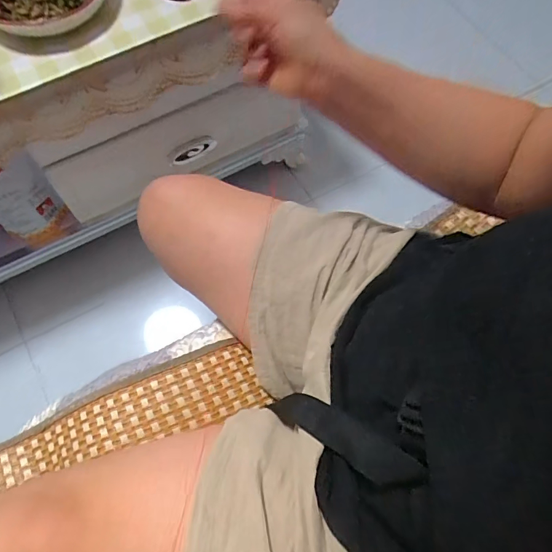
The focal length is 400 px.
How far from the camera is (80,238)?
912 mm

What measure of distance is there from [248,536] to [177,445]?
118 millimetres

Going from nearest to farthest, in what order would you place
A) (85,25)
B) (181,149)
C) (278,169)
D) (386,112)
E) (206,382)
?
(386,112) < (206,382) < (85,25) < (181,149) < (278,169)

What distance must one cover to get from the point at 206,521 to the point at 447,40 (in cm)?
132.5

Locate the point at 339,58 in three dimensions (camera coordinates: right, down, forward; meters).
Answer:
(0.052, -0.187, 0.368)

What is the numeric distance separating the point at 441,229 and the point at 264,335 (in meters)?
0.308

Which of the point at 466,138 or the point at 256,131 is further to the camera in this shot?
the point at 256,131

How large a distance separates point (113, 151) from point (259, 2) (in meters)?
0.474

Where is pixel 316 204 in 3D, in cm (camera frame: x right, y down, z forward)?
(10.6, -19.7, 115.8)

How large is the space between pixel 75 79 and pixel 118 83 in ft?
0.219

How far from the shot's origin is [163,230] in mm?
492

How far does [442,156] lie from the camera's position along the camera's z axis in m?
0.405

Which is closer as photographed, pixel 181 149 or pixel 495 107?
pixel 495 107

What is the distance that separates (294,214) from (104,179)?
0.511m

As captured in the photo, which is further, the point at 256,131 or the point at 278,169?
the point at 278,169

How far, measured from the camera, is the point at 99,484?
1.140 ft

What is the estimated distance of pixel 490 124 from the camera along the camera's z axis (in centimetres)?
39.2

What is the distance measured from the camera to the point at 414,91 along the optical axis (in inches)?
15.20

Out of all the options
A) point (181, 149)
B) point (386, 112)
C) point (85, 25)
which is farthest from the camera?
point (181, 149)

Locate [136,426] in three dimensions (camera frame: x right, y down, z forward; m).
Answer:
(-0.166, 0.179, 0.454)

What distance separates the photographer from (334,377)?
1.202ft

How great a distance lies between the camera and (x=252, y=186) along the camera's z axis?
1.121 m

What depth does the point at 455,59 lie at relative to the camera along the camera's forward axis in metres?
1.290
